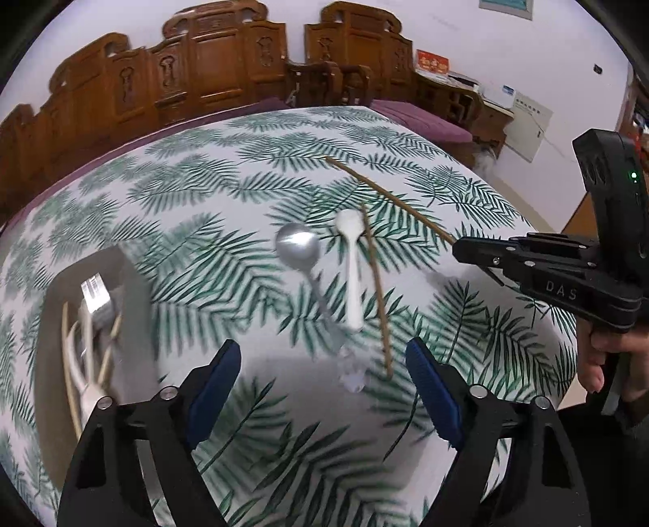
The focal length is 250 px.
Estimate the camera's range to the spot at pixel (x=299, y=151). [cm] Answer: Depth: 38.7 cm.
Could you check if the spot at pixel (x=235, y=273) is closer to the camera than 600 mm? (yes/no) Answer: yes
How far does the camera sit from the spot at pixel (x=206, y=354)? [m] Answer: Looks like 0.174 m.
